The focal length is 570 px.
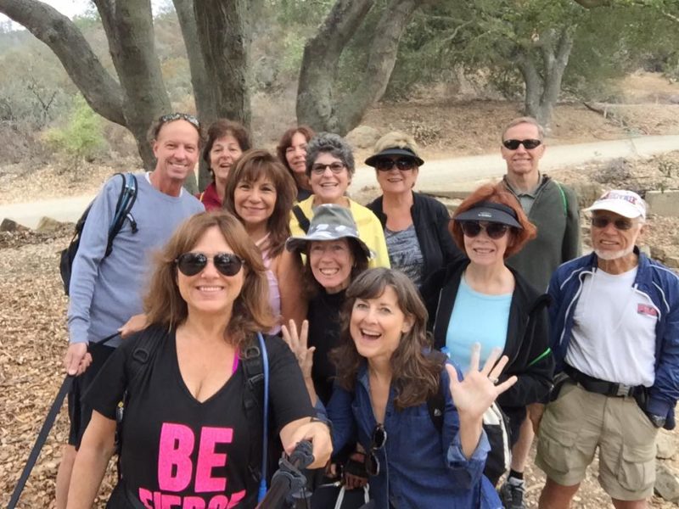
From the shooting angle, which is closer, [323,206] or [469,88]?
[323,206]

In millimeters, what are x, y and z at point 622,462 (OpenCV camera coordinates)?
(1400, 1031, 2820)

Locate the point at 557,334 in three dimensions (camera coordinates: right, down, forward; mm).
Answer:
(1103, 406, 2889)

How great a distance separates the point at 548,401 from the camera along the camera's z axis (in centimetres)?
296

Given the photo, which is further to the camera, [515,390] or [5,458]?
[5,458]

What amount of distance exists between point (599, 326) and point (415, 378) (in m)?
1.15

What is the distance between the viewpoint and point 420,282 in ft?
10.1

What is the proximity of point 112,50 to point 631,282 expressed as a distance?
4688 mm

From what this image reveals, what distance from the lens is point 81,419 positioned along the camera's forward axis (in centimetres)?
267

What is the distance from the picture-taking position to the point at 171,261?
6.71 feet

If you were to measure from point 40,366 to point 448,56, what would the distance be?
62.4 feet

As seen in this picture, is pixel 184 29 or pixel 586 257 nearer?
pixel 586 257

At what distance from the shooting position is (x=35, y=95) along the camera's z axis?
21062 millimetres

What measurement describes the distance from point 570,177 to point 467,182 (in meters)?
2.33

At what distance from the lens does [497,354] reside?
224cm

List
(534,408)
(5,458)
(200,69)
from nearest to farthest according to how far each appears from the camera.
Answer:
(534,408)
(5,458)
(200,69)

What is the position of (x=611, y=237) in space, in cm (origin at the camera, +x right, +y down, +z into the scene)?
(129, -8, 271)

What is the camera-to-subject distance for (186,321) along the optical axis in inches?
80.9

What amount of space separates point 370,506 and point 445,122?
19.8 meters

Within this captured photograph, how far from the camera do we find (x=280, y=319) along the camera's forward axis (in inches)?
102

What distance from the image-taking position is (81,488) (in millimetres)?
1967

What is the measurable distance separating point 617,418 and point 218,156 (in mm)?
2689

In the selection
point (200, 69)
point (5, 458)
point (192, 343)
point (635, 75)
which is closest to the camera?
point (192, 343)
